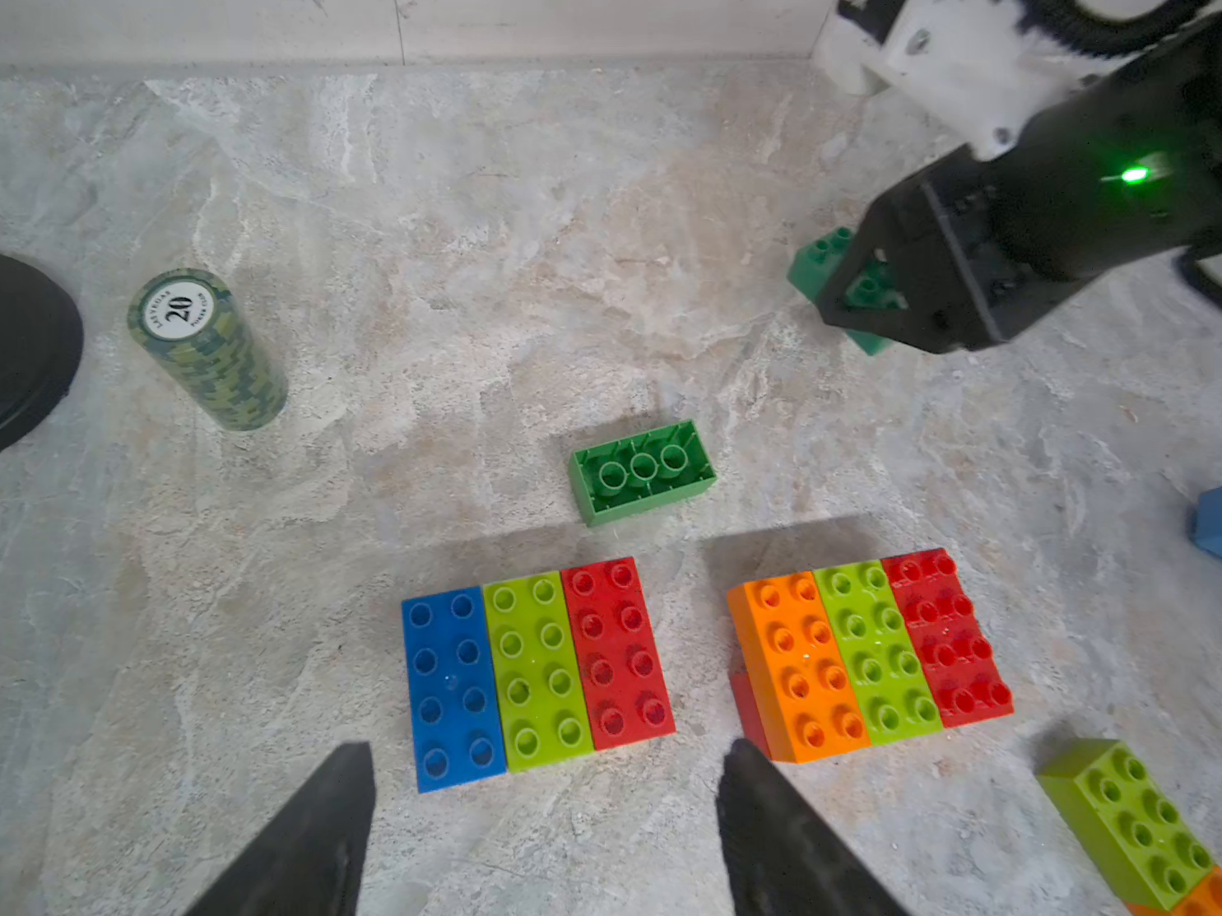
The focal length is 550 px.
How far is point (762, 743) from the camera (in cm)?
22.6
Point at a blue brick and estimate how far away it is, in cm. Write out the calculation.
Location: (456, 722)
Edge pixels: (410, 695), (494, 683)
Apparent span = sqrt((494 - 410)^2 + (695 - 683)^2) = 85 px
True span: about 3.1 cm
Distance from the camera = focal length * true span / apparent span = 550 * 3.1 / 85 = 20.1 cm
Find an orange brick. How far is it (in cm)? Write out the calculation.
Location: (812, 722)
Edge pixels: (751, 680), (840, 655)
Apparent span = sqrt((840 - 751)^2 + (680 - 655)^2) = 92 px
True span: about 3.6 cm
Distance from the camera = focal length * true span / apparent span = 550 * 3.6 / 92 = 21.5 cm
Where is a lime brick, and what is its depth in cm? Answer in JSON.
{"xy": [1125, 821], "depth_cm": 21.8}
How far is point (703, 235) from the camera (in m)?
0.35
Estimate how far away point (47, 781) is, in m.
0.21
